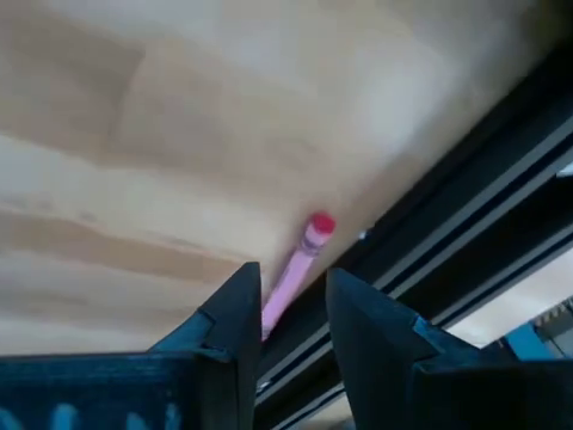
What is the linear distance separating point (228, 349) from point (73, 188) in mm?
79

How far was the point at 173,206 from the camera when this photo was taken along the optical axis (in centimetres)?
12.5

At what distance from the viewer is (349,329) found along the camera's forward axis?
0.286 feet

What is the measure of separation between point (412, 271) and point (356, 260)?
2.2cm

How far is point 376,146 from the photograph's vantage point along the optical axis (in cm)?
12.7

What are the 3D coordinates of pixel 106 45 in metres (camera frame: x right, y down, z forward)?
(-0.041, -0.038, 0.086)

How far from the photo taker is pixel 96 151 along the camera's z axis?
0.10m

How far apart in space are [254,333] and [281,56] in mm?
67

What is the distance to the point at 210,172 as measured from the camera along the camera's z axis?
0.12m

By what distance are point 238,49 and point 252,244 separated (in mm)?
75

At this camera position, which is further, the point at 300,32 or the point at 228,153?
the point at 228,153

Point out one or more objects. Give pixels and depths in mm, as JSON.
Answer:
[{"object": "pink pencil", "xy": [299, 265], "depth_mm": 153}]

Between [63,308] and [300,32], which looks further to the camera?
[63,308]

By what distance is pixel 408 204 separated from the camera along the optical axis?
0.14 metres

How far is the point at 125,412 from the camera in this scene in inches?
1.40

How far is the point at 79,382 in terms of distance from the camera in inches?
1.34

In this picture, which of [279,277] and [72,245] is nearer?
[72,245]

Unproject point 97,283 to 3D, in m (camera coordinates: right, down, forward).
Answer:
(-0.072, 0.026, 0.144)
